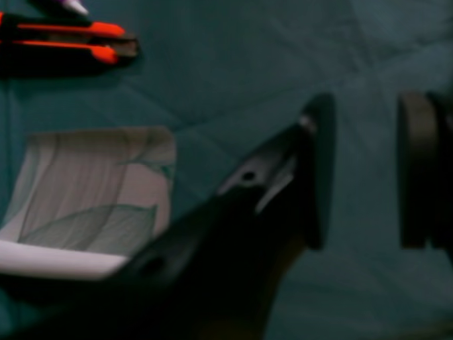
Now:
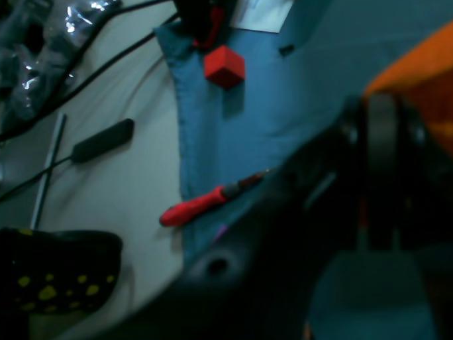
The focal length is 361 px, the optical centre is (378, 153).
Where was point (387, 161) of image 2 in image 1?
moved
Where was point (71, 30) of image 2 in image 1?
out of view
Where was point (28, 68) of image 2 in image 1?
out of view
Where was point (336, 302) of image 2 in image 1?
[169, 23]
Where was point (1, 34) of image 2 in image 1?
out of view
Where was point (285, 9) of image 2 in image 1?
out of view
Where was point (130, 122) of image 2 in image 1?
out of view
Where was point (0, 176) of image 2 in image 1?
out of view
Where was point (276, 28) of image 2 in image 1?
out of view
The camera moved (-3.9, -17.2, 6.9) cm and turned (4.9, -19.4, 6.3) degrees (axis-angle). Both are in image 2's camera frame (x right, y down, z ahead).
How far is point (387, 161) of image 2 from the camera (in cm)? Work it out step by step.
Same point in image 1: it moved, so can't triangulate
Depth ~ 10.1 cm
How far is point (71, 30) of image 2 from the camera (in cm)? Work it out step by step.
Same point in image 1: out of view, so can't triangulate
Depth ~ 57.0 cm
